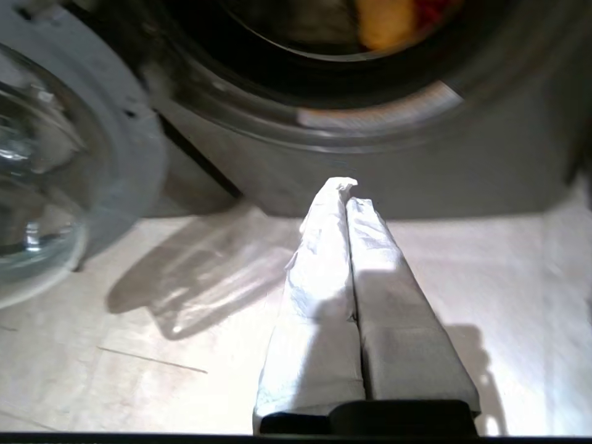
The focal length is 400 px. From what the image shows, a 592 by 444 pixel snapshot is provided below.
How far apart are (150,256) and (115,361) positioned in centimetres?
28.0

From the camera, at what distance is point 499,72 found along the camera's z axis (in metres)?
0.492

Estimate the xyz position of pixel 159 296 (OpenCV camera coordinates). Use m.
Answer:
(-0.353, 0.194, 1.045)

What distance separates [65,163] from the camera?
0.537 meters

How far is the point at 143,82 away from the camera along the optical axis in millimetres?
535

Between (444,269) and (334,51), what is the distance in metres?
0.465

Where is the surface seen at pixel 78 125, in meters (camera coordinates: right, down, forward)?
(-0.279, -0.123, 0.522)

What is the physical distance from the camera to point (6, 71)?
44.8 centimetres

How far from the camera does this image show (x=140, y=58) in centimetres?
53.1

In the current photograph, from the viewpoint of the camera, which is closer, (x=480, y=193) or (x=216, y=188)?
(x=480, y=193)

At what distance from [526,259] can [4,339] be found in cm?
139.8

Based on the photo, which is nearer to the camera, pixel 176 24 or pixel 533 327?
pixel 176 24

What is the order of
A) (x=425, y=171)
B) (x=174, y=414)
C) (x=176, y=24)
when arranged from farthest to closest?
(x=174, y=414) → (x=425, y=171) → (x=176, y=24)

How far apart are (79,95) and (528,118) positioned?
579 mm

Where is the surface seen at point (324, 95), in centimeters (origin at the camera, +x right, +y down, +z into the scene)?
(4.4, -19.3, 61.5)

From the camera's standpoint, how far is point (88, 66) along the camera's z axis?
1.574 ft

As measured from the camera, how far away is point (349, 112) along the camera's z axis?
0.613 metres

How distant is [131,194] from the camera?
2.155 feet

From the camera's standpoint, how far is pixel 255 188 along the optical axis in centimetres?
84.0

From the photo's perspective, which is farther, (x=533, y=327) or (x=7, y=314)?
(x=7, y=314)

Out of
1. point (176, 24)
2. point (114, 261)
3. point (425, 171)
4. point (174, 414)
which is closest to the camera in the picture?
point (176, 24)

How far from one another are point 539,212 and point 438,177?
0.245m

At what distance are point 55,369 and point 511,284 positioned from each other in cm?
113.0
